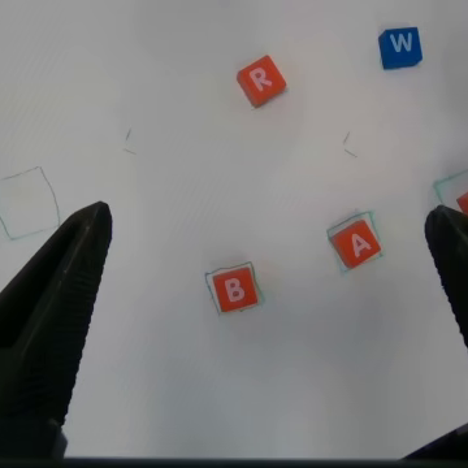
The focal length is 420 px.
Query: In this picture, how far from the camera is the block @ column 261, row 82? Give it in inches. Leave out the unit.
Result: 13.2
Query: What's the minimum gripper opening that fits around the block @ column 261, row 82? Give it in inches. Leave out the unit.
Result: 1.3
